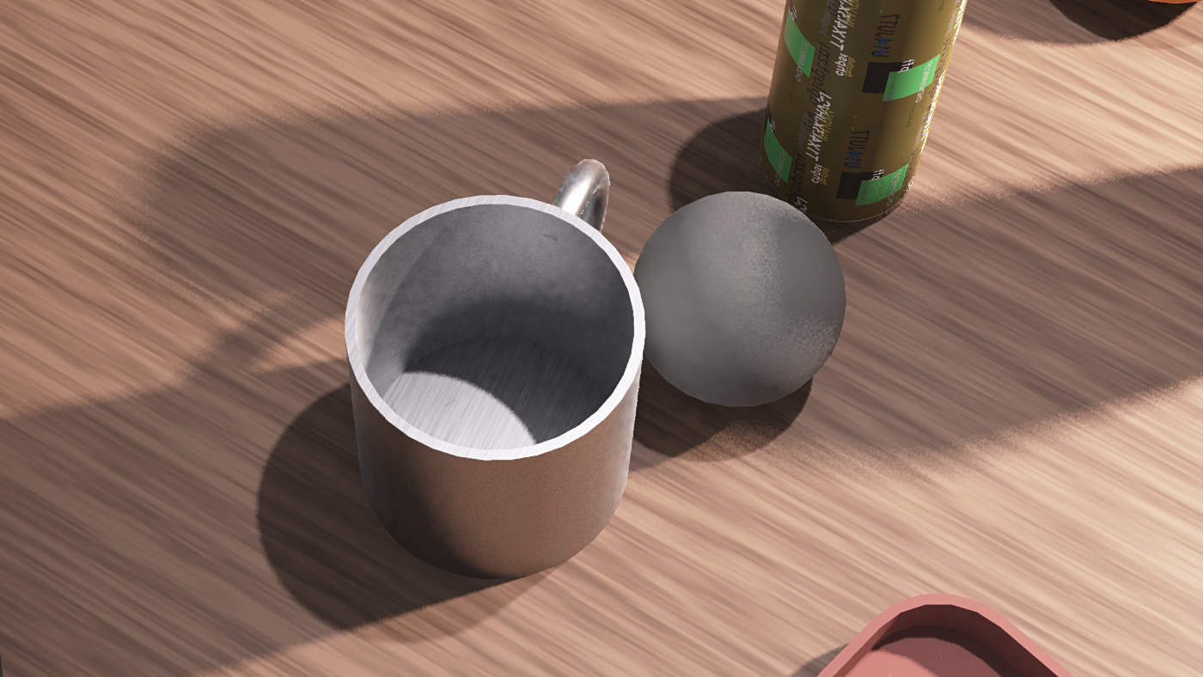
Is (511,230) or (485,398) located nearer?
(511,230)

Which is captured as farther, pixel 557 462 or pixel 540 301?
pixel 540 301

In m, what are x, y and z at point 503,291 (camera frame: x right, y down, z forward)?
(-0.030, -0.014, 0.755)

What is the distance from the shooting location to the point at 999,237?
811mm

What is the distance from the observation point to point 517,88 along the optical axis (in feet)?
2.726

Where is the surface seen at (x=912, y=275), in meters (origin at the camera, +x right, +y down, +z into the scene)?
(0.102, -0.021, 0.803)

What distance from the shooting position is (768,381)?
0.738m

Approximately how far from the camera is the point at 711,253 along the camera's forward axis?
0.729 metres

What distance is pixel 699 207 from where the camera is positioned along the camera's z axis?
2.442ft

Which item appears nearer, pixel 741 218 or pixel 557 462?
pixel 557 462

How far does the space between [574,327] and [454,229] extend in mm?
61

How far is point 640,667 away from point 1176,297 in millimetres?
220

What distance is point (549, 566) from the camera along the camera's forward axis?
0.748 meters

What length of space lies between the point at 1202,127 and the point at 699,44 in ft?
0.571

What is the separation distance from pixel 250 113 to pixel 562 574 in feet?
0.641

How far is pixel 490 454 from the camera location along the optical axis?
0.672 meters

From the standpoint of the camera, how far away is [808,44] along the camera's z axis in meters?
0.734
